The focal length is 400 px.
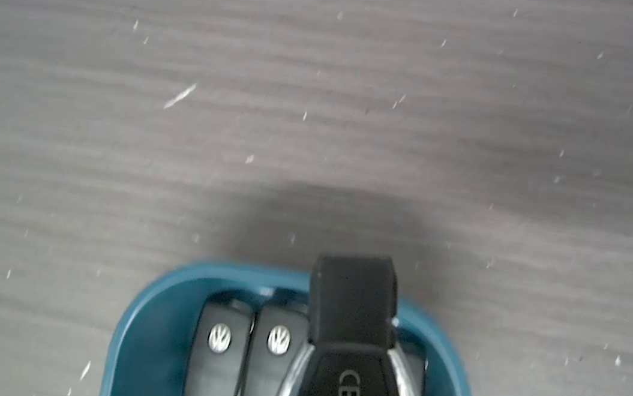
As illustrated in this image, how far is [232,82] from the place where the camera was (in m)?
0.270

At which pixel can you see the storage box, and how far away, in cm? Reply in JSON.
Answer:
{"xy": [128, 378], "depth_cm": 19.7}

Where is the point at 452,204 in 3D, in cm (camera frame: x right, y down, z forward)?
(8.0, 0.4, 23.0)

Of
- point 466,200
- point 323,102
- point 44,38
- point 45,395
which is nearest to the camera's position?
point 466,200

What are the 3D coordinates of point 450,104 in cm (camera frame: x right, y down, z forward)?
(8.1, -5.2, 23.6)

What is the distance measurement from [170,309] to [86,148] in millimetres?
143

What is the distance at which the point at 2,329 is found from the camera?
0.954 feet

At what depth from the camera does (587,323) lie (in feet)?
0.680

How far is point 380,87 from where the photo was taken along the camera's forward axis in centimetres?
24.7

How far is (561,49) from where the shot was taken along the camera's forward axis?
0.735ft

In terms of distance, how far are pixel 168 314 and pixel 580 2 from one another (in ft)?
0.916

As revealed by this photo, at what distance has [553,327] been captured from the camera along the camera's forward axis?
21.1 centimetres

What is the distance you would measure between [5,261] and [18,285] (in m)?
0.019

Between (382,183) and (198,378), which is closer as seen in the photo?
(198,378)

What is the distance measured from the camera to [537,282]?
21.5 centimetres

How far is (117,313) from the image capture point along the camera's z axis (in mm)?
273

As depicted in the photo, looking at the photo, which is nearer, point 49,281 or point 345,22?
point 345,22

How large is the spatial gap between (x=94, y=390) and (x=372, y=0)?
0.290 metres
